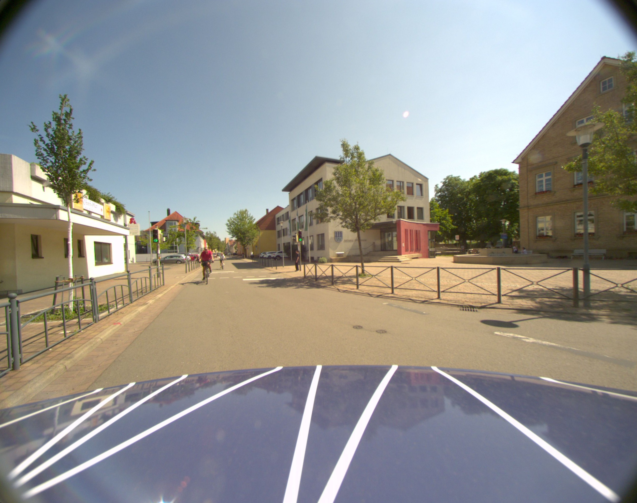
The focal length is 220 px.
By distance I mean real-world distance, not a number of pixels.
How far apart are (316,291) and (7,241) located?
11.8 metres

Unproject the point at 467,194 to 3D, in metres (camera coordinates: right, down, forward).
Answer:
(25.98, -10.45, 39.28)

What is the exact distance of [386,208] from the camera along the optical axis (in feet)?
36.7

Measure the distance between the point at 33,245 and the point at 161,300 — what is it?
6.99 metres

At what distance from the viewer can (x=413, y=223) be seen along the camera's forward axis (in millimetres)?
26342

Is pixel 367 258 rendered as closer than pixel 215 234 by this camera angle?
Yes

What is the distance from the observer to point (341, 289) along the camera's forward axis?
32.5 ft

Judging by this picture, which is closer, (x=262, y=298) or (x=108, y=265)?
(x=262, y=298)

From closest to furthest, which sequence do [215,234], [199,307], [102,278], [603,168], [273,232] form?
1. [199,307]
2. [603,168]
3. [102,278]
4. [273,232]
5. [215,234]

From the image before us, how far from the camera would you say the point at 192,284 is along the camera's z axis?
11733mm

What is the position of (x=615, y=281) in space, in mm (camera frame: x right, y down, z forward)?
(11989, 1118, 9069)

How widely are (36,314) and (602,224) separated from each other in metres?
32.3

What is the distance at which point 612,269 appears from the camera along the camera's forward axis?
1216 cm

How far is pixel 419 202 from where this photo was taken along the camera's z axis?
30.8 m

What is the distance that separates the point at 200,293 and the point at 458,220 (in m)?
43.1

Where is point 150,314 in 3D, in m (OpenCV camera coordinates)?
(-4.85, 1.73, 6.41)

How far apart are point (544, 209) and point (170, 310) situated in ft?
97.4

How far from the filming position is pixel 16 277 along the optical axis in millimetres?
8462

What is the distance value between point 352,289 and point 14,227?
523 inches

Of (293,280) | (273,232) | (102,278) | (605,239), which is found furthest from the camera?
(273,232)

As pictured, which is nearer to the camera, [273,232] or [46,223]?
[46,223]

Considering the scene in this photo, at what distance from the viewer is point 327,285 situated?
11.1 meters

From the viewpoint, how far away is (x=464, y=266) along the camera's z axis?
1631 cm
